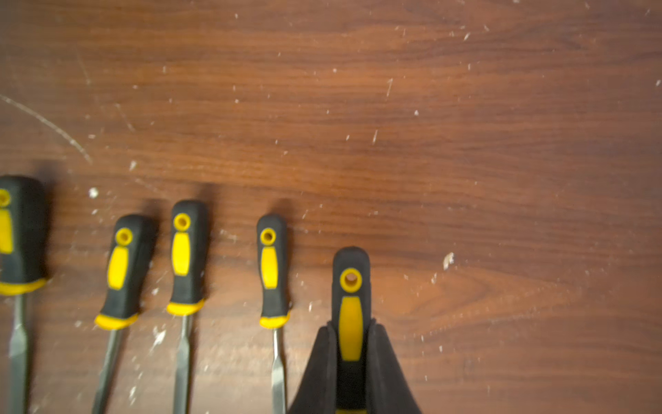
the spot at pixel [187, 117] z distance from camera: 6 in.
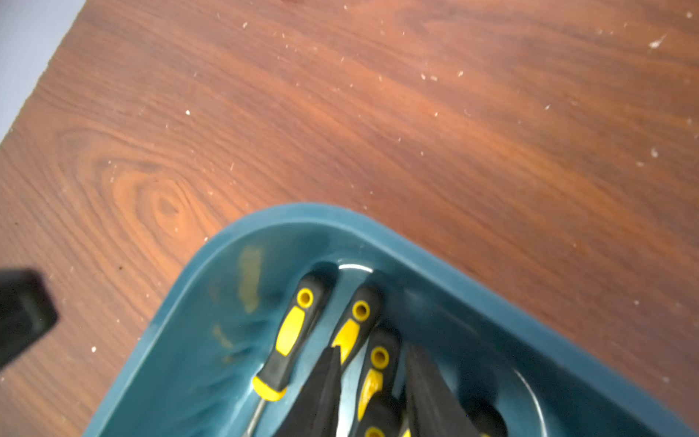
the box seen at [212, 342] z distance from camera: 4 in.
